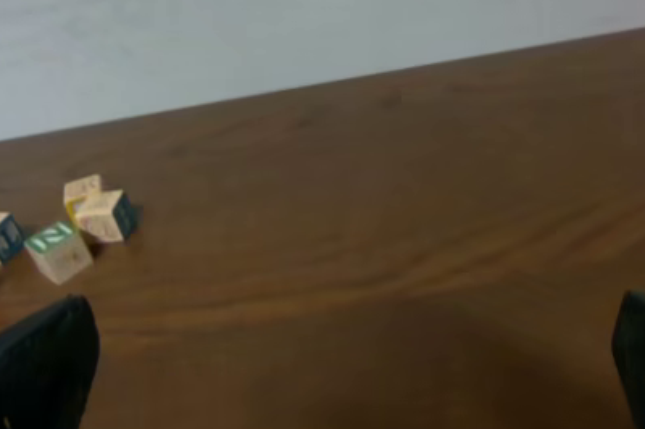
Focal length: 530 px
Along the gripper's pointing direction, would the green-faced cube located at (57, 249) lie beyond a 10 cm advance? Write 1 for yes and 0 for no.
1
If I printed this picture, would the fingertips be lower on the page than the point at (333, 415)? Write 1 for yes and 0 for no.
0
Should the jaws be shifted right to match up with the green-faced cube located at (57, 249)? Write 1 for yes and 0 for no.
0
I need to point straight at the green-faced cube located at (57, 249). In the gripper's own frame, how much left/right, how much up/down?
left: 20.6 cm / down: 14.8 cm
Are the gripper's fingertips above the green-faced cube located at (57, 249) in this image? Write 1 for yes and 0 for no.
0
